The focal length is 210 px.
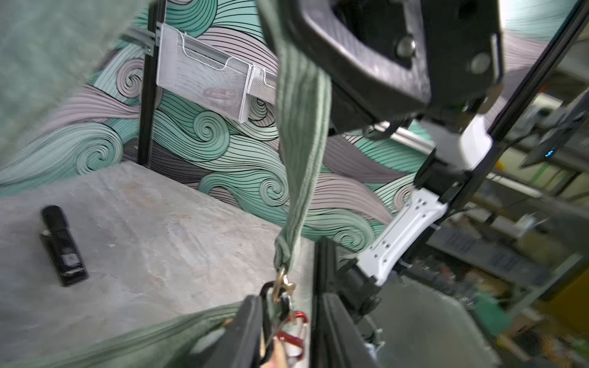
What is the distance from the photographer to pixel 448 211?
39.4cm

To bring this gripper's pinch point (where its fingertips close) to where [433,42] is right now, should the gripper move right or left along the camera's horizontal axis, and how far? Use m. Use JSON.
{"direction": "right", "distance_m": 0.070}

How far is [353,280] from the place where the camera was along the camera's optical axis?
0.431m

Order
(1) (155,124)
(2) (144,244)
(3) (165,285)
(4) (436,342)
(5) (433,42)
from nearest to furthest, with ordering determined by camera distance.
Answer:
1. (5) (433,42)
2. (3) (165,285)
3. (2) (144,244)
4. (4) (436,342)
5. (1) (155,124)

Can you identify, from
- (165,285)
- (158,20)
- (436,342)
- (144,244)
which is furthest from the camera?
(158,20)

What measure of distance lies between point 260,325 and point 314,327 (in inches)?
16.95

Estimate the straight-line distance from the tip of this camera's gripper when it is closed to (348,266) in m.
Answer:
0.390

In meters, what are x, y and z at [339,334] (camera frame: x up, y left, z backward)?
(-0.046, -0.016, -0.068)

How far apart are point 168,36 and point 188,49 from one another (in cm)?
6.3

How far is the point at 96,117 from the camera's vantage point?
23.25 inches

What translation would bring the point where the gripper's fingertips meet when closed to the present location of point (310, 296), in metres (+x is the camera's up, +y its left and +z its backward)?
(-0.205, -0.050, -0.421)

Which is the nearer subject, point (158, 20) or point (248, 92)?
point (248, 92)

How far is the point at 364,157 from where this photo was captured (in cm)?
68.1

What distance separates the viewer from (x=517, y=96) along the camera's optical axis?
536mm

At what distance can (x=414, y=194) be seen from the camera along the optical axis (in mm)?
429

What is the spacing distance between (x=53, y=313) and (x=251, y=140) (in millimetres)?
567

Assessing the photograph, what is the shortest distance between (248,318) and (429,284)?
0.924m

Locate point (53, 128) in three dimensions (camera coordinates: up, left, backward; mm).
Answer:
(137, 580, -502)

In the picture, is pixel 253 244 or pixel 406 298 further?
pixel 406 298

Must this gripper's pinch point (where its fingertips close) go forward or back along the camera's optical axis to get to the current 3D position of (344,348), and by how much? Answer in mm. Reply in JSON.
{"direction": "back", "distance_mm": 32}

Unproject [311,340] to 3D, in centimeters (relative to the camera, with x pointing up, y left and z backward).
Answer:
(-29.3, -4.3, -42.1)

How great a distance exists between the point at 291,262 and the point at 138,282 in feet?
1.425

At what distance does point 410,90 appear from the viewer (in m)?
0.094

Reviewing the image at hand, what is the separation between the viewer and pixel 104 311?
1.106 ft

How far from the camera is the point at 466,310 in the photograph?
0.724 m

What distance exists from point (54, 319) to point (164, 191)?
15.62 inches

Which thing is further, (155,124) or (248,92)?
(155,124)
